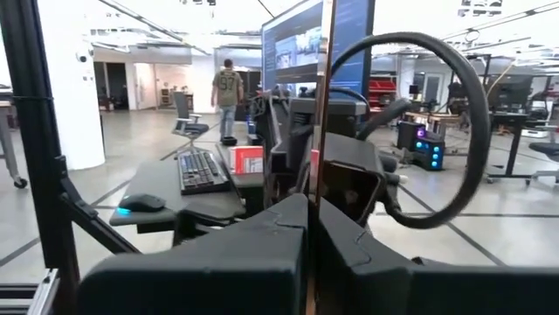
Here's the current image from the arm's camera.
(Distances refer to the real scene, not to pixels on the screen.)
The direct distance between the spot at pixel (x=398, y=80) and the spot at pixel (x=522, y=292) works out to 5.6 meters.
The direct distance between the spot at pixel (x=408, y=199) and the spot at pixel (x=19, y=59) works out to 3.5 meters.
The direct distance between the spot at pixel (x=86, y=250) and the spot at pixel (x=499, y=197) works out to 4.4 meters.
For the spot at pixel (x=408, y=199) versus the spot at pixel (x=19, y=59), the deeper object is the spot at pixel (x=408, y=199).
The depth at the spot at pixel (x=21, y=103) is 0.4 meters.
